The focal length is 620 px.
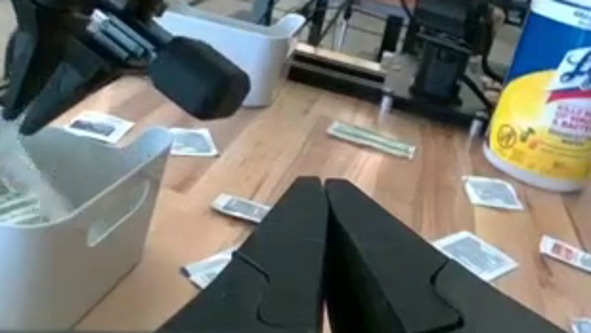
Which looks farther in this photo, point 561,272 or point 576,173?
point 576,173

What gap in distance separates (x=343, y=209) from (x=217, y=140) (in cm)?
48.5

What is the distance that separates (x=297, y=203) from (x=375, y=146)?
54.4 centimetres

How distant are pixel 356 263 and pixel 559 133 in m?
0.58

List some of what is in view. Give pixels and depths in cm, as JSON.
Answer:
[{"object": "yellow-and-white tub", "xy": [578, 75], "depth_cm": 58.2}]

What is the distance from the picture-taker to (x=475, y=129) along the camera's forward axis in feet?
2.38

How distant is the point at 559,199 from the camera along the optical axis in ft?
1.99

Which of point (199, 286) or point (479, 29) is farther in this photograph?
point (479, 29)

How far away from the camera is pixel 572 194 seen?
2.050 feet

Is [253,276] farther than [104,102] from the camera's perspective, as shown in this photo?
No

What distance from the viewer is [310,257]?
0.08m

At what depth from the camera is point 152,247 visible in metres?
0.41

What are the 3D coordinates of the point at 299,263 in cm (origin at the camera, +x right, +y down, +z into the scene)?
(0.0, 1.1, 7.5)

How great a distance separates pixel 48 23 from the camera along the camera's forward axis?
31.7 cm

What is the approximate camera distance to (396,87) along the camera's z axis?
76.9 centimetres

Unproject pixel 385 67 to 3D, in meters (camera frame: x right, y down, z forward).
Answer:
(0.120, -0.133, 0.828)

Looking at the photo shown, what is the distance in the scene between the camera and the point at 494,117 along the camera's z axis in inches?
25.82

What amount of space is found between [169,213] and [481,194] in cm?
29.5
